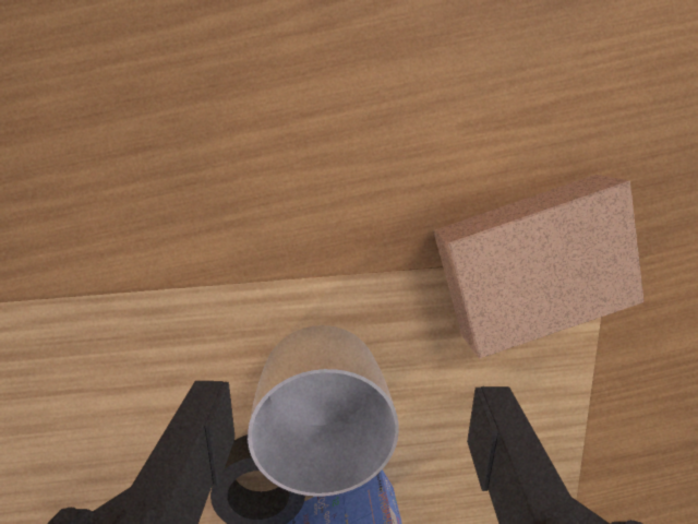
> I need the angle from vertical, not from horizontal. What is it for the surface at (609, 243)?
90°
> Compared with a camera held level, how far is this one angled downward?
72°
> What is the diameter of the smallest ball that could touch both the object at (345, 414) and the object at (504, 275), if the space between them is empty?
4.6 cm
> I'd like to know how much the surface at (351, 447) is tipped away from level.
87°
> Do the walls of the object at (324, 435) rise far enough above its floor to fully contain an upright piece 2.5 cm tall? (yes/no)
yes
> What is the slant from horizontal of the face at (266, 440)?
88°
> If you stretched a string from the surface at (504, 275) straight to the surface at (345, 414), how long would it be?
11.3 cm
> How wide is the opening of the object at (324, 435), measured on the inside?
6.2 cm
